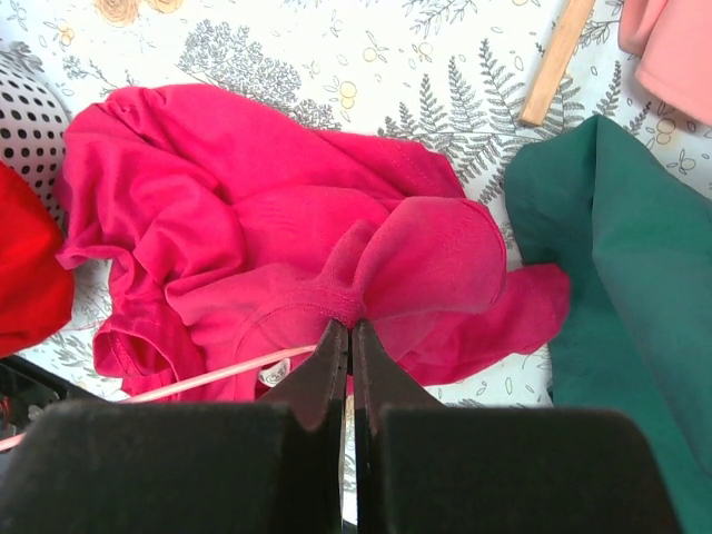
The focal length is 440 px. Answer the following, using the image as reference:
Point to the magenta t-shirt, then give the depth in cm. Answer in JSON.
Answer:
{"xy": [223, 223], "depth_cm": 26.9}

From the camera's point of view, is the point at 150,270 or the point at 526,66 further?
the point at 150,270

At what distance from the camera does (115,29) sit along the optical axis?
0.305m

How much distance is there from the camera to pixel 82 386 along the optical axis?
1.350ft

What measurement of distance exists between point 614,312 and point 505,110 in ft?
0.430

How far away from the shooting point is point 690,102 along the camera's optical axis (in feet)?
0.694

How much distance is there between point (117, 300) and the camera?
29.5cm

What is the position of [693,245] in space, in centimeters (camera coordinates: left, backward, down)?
(-12.5, -16.0, -1.0)

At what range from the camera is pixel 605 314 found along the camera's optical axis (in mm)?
247

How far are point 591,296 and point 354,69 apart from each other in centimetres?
19.6

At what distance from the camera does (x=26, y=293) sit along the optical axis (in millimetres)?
293

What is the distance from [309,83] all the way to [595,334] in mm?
233

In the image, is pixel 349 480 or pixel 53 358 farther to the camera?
pixel 53 358

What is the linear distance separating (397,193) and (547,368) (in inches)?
6.06

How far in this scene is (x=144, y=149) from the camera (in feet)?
0.900

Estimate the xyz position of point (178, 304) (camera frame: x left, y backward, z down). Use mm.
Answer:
(107, -261, 19)

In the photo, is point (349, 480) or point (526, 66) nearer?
point (349, 480)

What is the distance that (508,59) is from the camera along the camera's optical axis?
0.247 m
